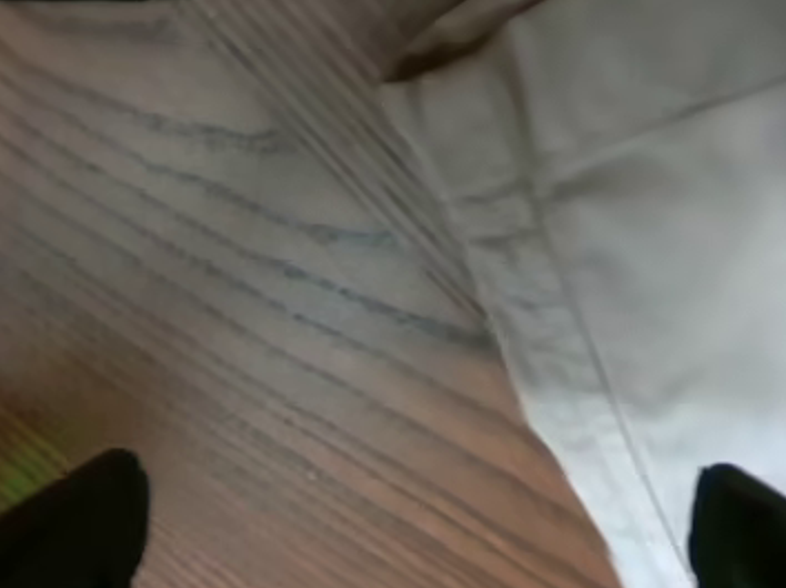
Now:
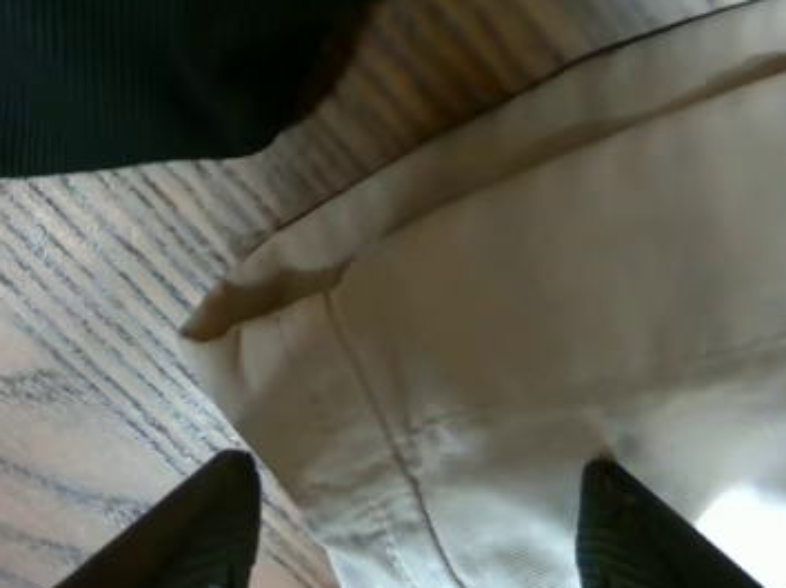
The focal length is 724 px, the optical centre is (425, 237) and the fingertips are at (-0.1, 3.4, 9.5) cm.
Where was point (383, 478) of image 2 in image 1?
[511, 195]
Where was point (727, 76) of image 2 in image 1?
out of view
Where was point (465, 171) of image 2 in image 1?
out of view
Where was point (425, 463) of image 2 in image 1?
[541, 186]
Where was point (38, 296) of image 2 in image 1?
[271, 75]
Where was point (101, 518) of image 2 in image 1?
[305, 241]
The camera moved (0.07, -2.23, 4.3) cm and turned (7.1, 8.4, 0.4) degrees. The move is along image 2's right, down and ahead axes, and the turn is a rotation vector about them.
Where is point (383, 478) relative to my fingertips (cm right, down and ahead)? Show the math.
Match in image 1: (511, 195)
Lens distortion: small
Without the rotation = (511, 195) rotated by (-7.1, -8.4, -0.4) degrees = (404, 285)
Shift in y = 285 - 478 = -193 px
Pixels from centre = 285 - 237 = 48 px
Depth = (focal length · move down - pixels from centre · move ahead) / shift = (724 · (-2.23) - 48 · 4.3) / (-193) = (-1614.52 - 206.4) / (-193) = -1820.92 / (-193) = 9.4 cm
Right of the camera = (x - centre x) · depth / focal length = (383 - 425) · 9.4 / 724 = -0.5 cm
Down from the camera = (y - centre y) · depth / focal length = (478 - 237) · 9.4 / 724 = 3.1 cm
From the fingertips = (right, down, depth) - fingertips = (-0.5, 3.1, 9.4) - (-0.1, 3.4, 9.5) = (-0.4, -0.3, -0.1) cm
Would the fingertips close on that exact spot? yes
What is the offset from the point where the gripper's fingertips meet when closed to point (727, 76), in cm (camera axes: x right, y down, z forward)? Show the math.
Match in image 1: out of view, so can't triangulate
Estimated depth ≈ 8.4 cm
Right of the camera = (x - centre x) · depth / focal length = (727 - 425) · 8.4 / 724 = 3.5 cm
Down from the camera = (y - centre y) · depth / focal length = (76 - 237) · 8.4 / 724 = -1.9 cm
From the fingertips = (right, down, depth) - fingertips = (3.5, -1.9, 8.4) - (-0.1, 3.4, 9.5) = (3.6, -5.3, -1.1) cm
Would the fingertips close on that exact spot? no
